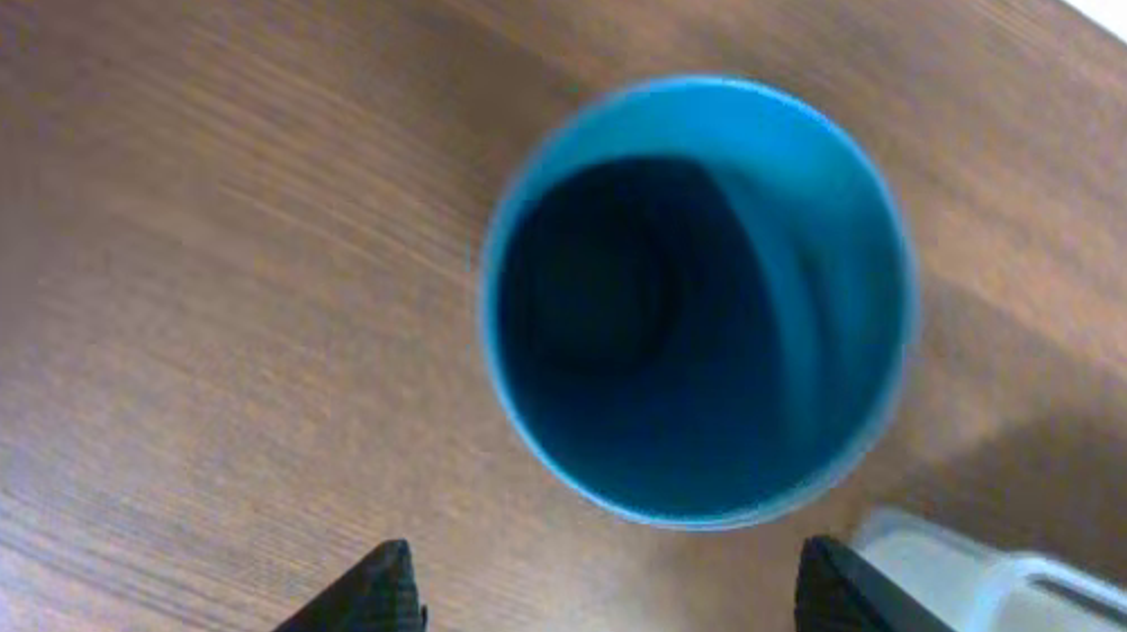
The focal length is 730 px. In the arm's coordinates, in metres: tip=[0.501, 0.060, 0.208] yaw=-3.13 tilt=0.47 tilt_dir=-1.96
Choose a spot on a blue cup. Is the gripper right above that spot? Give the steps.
Blue cup: pixel (700, 295)
Spot straight below the gripper: (564, 485)
Gap right in the image ≈ 0.069 m
Gap up in the image ≈ 0.038 m
Image right, in the arm's axes = (cos(yaw), sin(yaw)) = (cos(-3.13), sin(-3.13)) = (-1.000, -0.012)
Image up, in the arm's axes = (-sin(yaw), cos(yaw)) = (0.012, -1.000)
Move = gap right × image right + gap up × image up = 0.069 × (-1.000, -0.012) + 0.038 × (0.012, -1.000) = (-0.069, -0.039) m
New position = tip + move = (0.501, 0.060) + (-0.069, -0.039) = (0.432, 0.021) m
Distance to move = √((-0.069)² + (-0.039)²) = 0.079 m
Lined up (within 0.02 m)? 0.079 ≥ 0.02, so no
